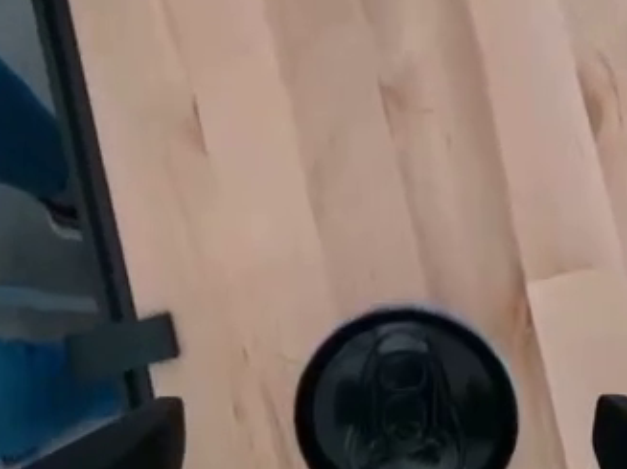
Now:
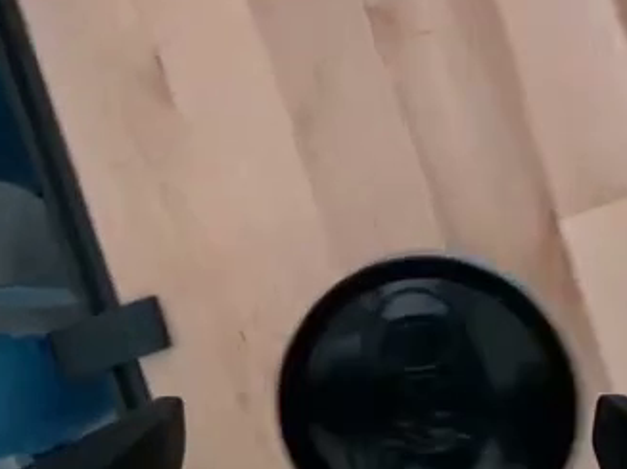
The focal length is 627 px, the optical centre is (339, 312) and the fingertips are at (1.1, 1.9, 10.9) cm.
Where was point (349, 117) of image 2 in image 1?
[357, 177]
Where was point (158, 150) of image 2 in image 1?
[189, 190]
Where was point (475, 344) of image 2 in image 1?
[447, 375]
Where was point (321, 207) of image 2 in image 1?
[325, 252]
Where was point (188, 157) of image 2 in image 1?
[214, 198]
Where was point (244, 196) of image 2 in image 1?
[259, 235]
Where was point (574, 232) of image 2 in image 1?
[537, 295]
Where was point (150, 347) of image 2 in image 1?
[160, 356]
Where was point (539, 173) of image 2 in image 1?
[512, 241]
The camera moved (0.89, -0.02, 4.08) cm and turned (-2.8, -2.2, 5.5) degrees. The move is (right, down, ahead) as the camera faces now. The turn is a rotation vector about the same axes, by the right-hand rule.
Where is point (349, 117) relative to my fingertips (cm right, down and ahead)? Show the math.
In image 1: (357, 177)
Lens distortion: small
Without the rotation = (357, 177) rotated by (2.8, 2.2, -5.5) degrees = (367, 142)
Disparity in y = 142 - 117 = 25 px
Pixels from centre = 142 - 312 = -170 px
Depth = (focal length · move down - pixels from centre · move ahead) / disparity = (627 · (-0.02) - (-170) · 4.08) / 25 = (-12.54 - (-693.6)) / 25 = 681.06 / 25 = 27.2 cm
Right of the camera = (x - centre x) · depth / focal length = (349 - 339) · 27.2 / 627 = 0.4 cm
Down from the camera = (y - centre y) · depth / focal length = (117 - 312) · 27.2 / 627 = -8.5 cm
Offset = (right, down, depth) - fingertips = (0.4, -8.5, 27.2) - (1.1, 1.9, 10.9) = (-0.7, -10.4, 16.3) cm
Between the fingers? no
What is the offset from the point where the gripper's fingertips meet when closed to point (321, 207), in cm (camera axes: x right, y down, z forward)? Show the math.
In image 1: (325, 252)
Lens distortion: small
Without the rotation = (325, 252) rotated by (2.8, 2.2, -5.5) degrees = (342, 221)
Disparity in x = 342 - 321 = 21 px
Pixels from centre = 342 - 339 = 3 px
Depth = (focal length · move right - pixels from centre · move ahead) / disparity = (627 · 0.89 - 3 · 4.08) / 21 = (558.03 - 12.24) / 21 = 545.79 / 21 = 26.0 cm
Right of the camera = (x - centre x) · depth / focal length = (321 - 339) · 26.0 / 627 = -0.7 cm
Down from the camera = (y - centre y) · depth / focal length = (207 - 312) · 26.0 / 627 = -4.4 cm
Offset = (right, down, depth) - fingertips = (-0.7, -4.4, 26.0) - (1.1, 1.9, 10.9) = (-1.8, -6.3, 15.1) cm
Between the fingers? no
